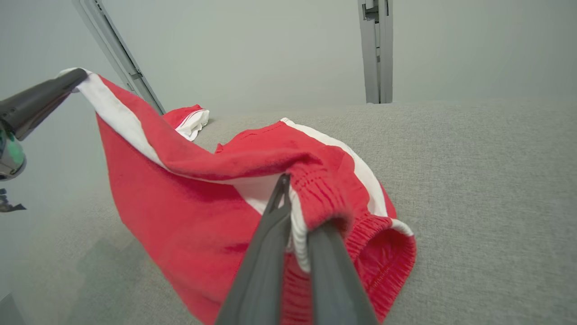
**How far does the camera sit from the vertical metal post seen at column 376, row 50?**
59.5 cm

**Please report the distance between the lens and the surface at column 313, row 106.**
76.7 cm

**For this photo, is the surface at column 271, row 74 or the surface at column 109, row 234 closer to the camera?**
The surface at column 109, row 234

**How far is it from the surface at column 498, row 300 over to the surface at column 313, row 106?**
69.5 cm

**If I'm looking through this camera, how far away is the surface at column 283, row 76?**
74.4 cm

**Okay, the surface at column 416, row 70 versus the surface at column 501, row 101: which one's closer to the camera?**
The surface at column 501, row 101

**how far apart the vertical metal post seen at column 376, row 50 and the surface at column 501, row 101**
37.4 cm

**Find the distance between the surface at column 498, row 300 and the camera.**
12.8 cm

